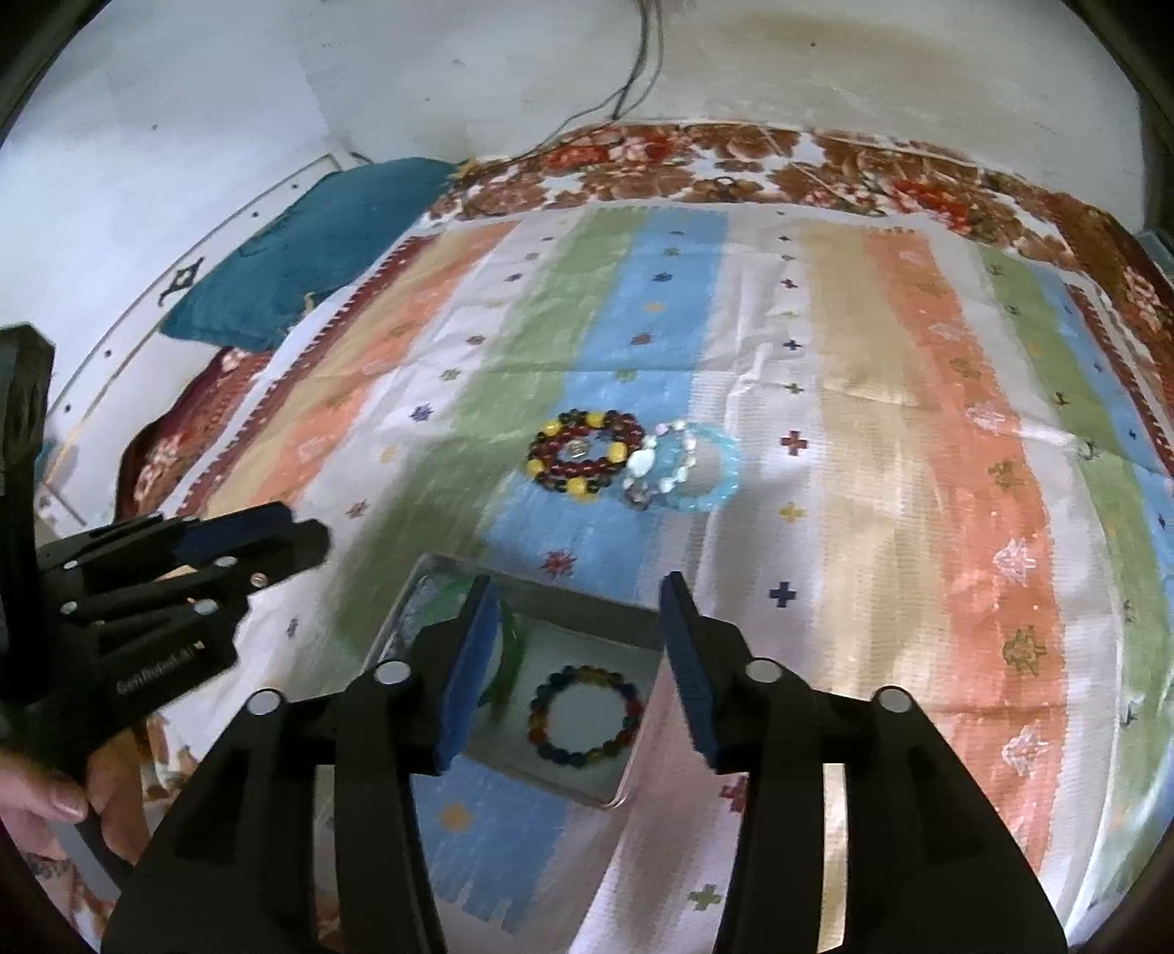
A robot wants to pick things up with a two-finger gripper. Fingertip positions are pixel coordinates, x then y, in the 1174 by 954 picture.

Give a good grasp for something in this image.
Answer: [[559, 757], [565, 822]]

